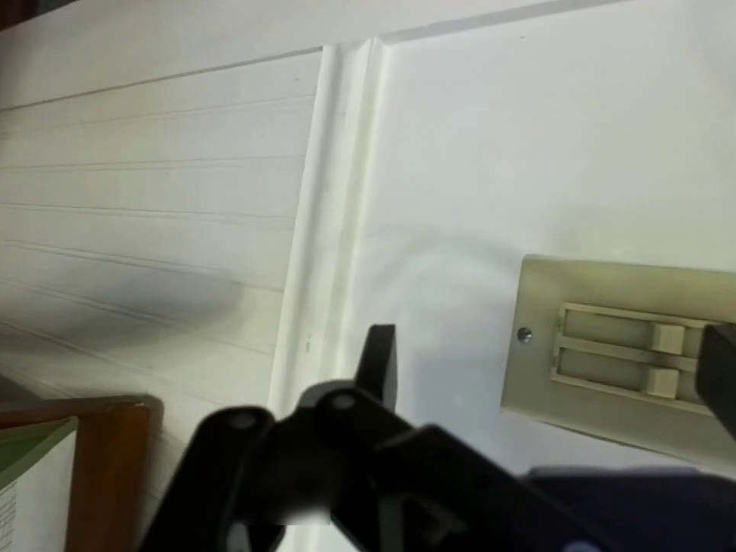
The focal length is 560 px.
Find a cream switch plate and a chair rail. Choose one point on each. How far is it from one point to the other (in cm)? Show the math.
Cream switch plate: pixel (663, 284), depth ≈ 21.5 cm
Chair rail: pixel (328, 198), depth ≈ 36.6 cm
Gap in the image plane ≈ 16.8 cm
Depth gap = 36.6 - 21.5 = 15.1 cm
Straight-line distance = sqrt(gap in the image plane^2 + depth gap^2) = sqrt(16.8^2 + 15.1^2) = 22.6 cm
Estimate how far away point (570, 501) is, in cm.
8.8
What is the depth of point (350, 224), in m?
0.359
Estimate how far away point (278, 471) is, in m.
0.110
